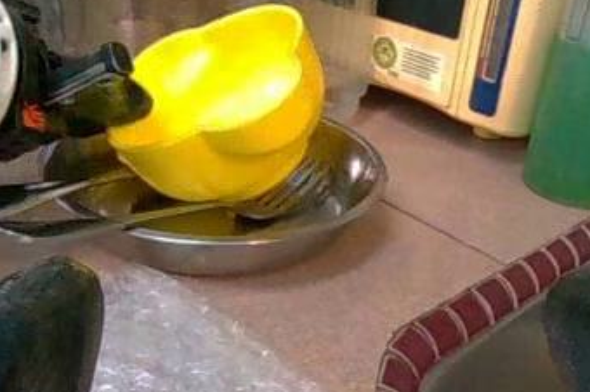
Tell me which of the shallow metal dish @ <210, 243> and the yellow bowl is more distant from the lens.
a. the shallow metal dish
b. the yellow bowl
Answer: b. the yellow bowl
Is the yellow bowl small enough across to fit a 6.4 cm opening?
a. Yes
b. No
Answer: b. No
